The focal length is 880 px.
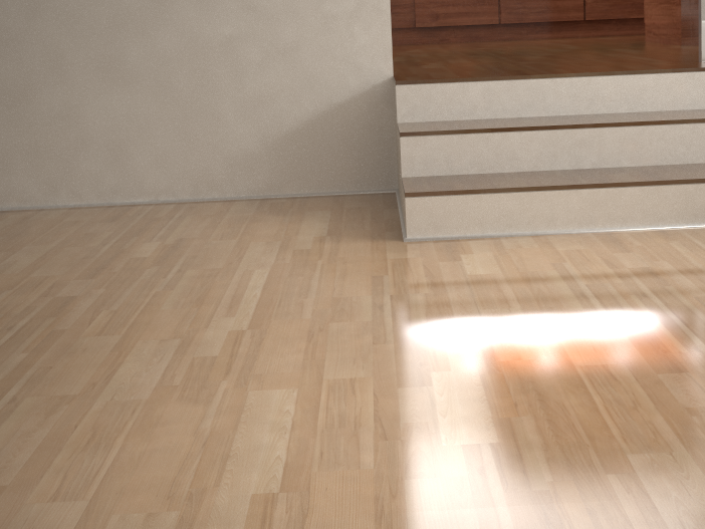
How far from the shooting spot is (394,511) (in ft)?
4.32

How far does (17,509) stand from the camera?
1391mm

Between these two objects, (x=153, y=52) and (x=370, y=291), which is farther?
(x=153, y=52)

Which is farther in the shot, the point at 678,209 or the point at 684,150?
the point at 684,150

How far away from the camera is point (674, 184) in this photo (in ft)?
8.69

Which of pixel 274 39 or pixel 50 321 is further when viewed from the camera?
pixel 274 39

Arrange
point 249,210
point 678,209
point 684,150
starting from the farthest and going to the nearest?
point 249,210
point 684,150
point 678,209

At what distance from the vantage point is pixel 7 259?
9.06 feet

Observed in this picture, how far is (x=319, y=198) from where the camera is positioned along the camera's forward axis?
3384mm

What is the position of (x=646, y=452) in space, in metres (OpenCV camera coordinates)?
(0.46, 0.29, 1.42)

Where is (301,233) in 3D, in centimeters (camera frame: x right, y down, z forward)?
(-16, -10, 287)

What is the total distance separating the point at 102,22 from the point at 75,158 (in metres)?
0.53

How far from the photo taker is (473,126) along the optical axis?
9.54 feet

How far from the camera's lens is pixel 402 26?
613 cm

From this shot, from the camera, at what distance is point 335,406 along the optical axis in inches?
65.0

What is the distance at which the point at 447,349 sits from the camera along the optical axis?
1.87 metres

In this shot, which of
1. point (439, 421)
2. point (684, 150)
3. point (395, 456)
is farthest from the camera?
point (684, 150)

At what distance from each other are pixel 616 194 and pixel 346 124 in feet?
3.71

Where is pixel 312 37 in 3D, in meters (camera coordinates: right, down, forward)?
(-0.15, -0.86, 3.27)

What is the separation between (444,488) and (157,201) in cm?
234

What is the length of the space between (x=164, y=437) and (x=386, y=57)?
6.76ft

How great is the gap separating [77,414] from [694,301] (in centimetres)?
135

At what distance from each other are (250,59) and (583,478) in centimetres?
234
